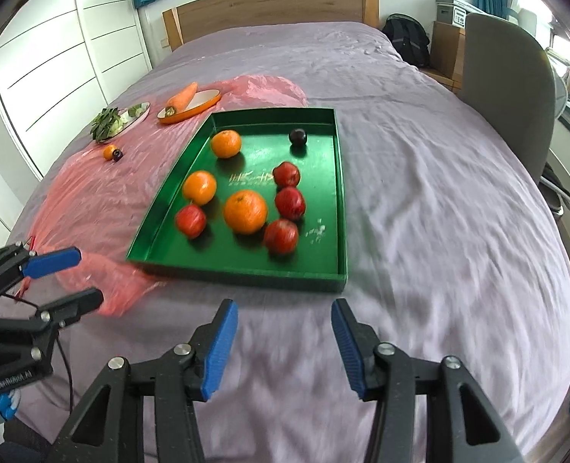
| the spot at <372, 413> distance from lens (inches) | 4.9 |
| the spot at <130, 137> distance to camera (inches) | 17.9 |
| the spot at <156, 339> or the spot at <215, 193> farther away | spot at <215, 193> |
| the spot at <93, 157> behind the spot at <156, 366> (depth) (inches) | 14.1 |
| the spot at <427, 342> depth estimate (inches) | 6.0 |
